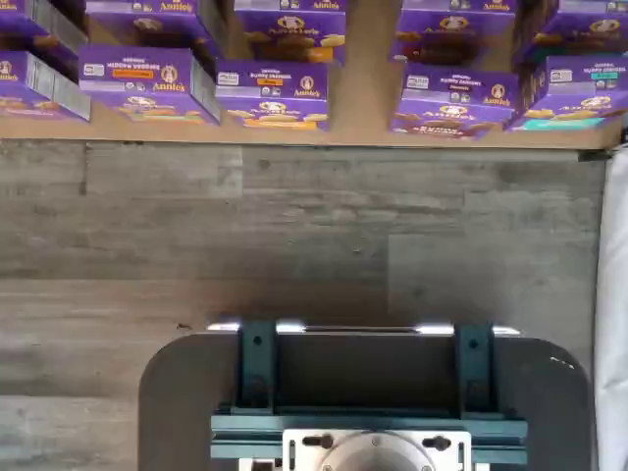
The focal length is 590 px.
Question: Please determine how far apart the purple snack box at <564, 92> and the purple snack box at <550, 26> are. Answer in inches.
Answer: 3.7

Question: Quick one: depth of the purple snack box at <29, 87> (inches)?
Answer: 29.5

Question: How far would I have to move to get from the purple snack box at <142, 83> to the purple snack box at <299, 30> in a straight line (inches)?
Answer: 8.4

